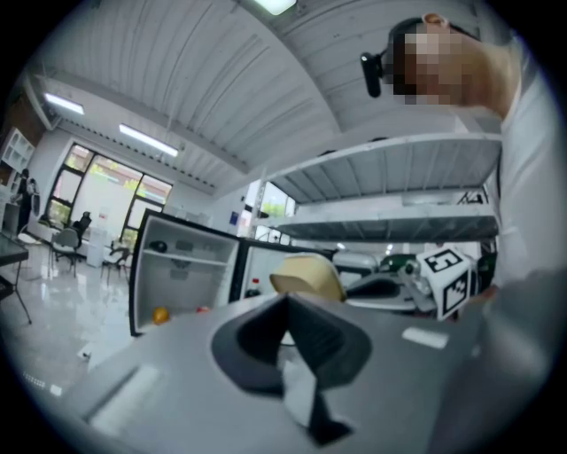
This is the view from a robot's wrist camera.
Please report the distance between the lens and the container seen at (306,275). Reply in plain English. The range from the camera to the container seen at (306,275) is 0.16 meters.
In this picture, how far from the camera is the fridge seen at (182,271)? Reply in plain English. Looking through the camera, the fridge seen at (182,271) is about 0.56 meters away.
Who's closer to the camera, the point at (223,216) or the point at (179,207)? Reply in plain English. Comparing how far the point at (223,216) and the point at (179,207) are from the camera, the nearer is the point at (179,207).
Estimate the distance from the camera to the point at (276,215). Reply in plain English. The image puts the point at (276,215) at a depth of 5.14 meters.
